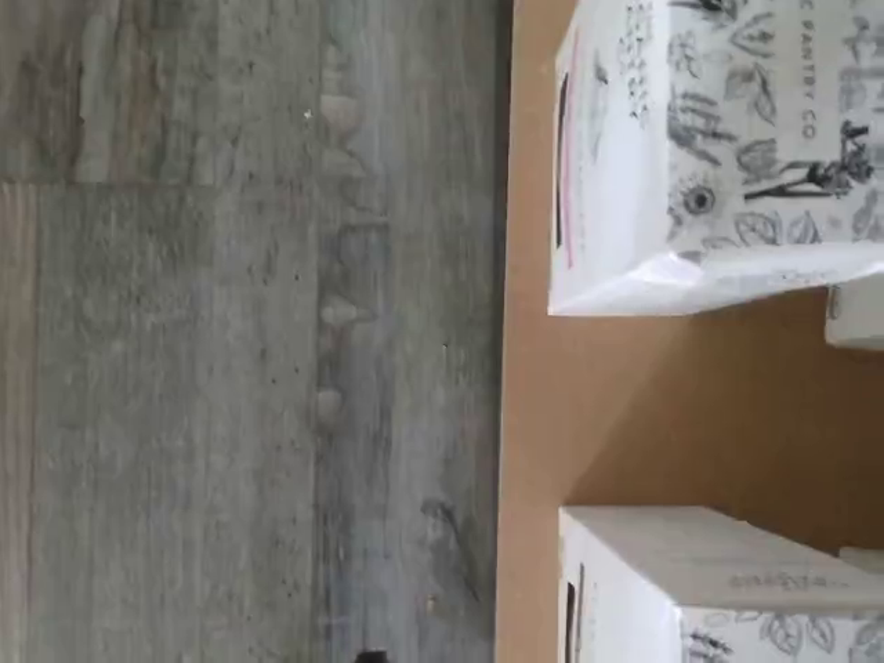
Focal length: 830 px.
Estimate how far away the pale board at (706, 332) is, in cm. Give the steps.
Real span ≈ 14.2 cm
Edges: (504, 331), (822, 334)
Apparent span = √((822 − 504)² + (334 − 331)²) = 318 px
Depth = focal length × real span / apparent span = 830 × 14.2 / 318 = 37.1 cm
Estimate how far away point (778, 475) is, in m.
0.373
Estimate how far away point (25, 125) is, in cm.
43.6
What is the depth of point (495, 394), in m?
0.445
